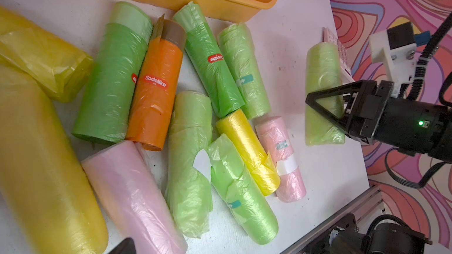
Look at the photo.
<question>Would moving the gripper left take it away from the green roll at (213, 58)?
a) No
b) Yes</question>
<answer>a</answer>
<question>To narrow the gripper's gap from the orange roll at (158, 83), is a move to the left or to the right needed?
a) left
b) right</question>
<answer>a</answer>
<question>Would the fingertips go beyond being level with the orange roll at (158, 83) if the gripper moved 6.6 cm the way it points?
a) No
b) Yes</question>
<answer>a</answer>
